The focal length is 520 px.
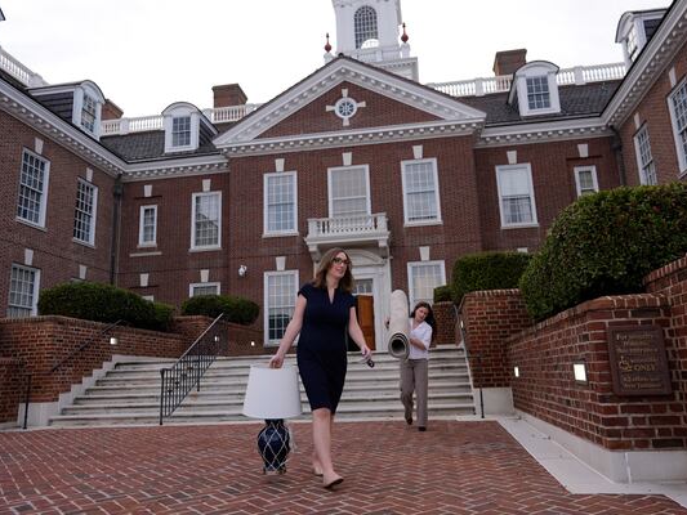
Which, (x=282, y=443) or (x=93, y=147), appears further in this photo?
(x=93, y=147)

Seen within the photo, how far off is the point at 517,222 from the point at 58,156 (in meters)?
16.3

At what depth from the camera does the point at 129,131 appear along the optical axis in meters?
24.1

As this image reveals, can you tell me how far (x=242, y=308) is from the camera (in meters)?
16.8

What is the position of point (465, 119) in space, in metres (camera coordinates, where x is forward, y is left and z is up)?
(18.23, -4.26, 4.83)

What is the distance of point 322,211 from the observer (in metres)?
18.6

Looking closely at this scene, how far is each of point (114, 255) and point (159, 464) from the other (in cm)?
1681

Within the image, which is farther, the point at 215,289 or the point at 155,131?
the point at 155,131

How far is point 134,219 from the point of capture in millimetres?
21041

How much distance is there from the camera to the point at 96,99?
20.3m

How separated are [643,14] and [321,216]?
12.6 meters

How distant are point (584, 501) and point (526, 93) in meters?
19.3

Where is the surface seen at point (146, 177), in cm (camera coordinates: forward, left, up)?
(2134, 812, 332)

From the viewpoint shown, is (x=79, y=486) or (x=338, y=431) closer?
(x=79, y=486)

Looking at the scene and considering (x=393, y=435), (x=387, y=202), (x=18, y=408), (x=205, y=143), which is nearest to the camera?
(x=393, y=435)

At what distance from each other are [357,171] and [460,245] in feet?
14.9

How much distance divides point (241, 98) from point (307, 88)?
879 cm

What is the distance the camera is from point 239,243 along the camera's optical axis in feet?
62.4

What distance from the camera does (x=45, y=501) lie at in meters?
4.04

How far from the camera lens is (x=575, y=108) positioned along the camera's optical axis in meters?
20.3

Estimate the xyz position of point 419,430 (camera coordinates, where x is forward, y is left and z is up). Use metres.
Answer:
(7.42, -1.08, -2.46)

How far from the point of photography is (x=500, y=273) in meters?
12.0

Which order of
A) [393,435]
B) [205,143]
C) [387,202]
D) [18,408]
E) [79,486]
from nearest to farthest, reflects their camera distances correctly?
[79,486], [393,435], [18,408], [387,202], [205,143]
